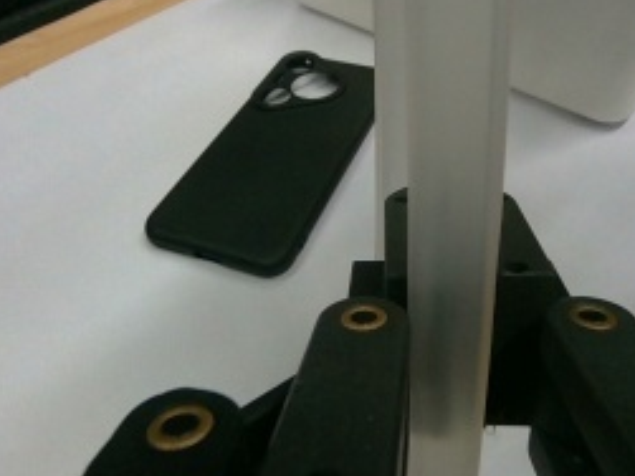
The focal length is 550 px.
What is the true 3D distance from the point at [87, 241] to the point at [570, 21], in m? Roughly 0.267 m in a straight line.
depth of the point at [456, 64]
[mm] Somewhere near 58 mm.
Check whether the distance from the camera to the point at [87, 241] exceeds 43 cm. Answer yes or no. No.
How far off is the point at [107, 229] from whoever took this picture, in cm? Roughly 29.0 cm.
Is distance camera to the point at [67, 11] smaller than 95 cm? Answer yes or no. No.
